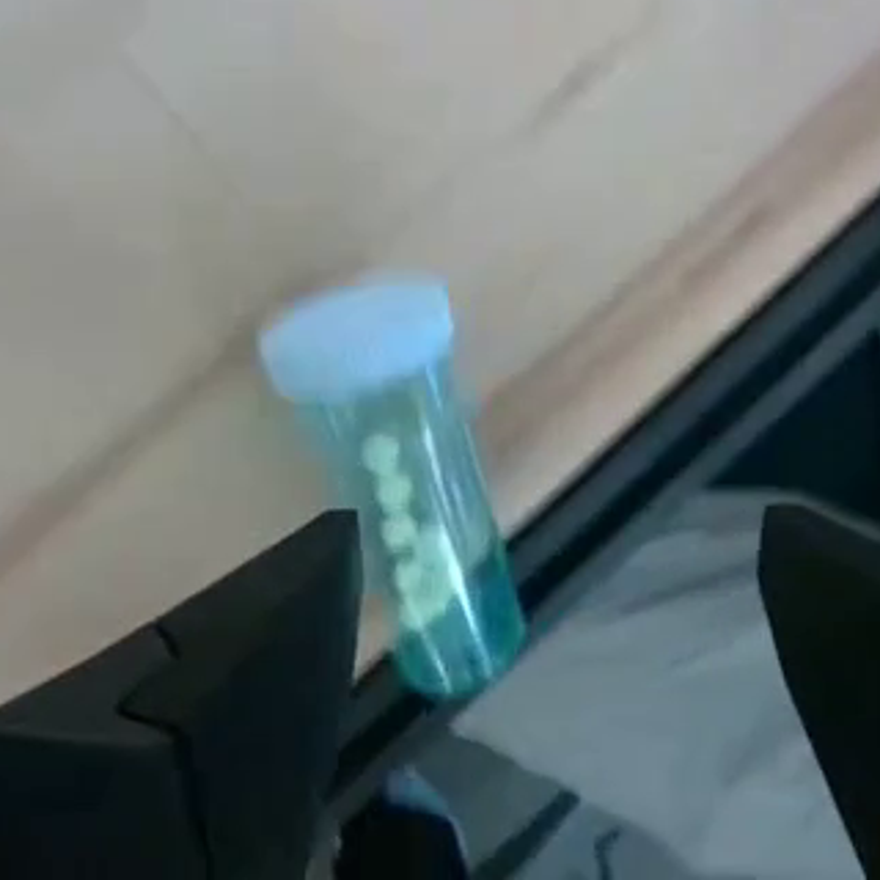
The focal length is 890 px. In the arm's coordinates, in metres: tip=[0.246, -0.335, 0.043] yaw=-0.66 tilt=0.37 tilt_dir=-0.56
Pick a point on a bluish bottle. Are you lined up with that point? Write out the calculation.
Bluish bottle: pixel (408, 479)
Spot straight below the gripper: (463, 450)
Error right in the picture ≈ -0.009 m
Error up in the picture ≈ -0.003 m
Picture right, in the arm's axes = (cos(yaw), sin(yaw)) = (cos(-0.66), sin(-0.66)) = (0.790, -0.613)
Picture up, in the arm's axes = (-sin(yaw), cos(yaw)) = (0.613, 0.790)
Move = error right · picture right + error up · picture up = -0.009 · (0.790, -0.613) + (-0.003) · (0.613, 0.790) = (-0.009, 0.003) m
New position = tip + move = (0.246, -0.335) + (-0.009, 0.003) = (0.237, -0.332) m
Length of the move = √((-0.009)² + 0.003²) = 0.009 m
Lined up (within 0.02 m)? 0.009 < 0.02, so yes
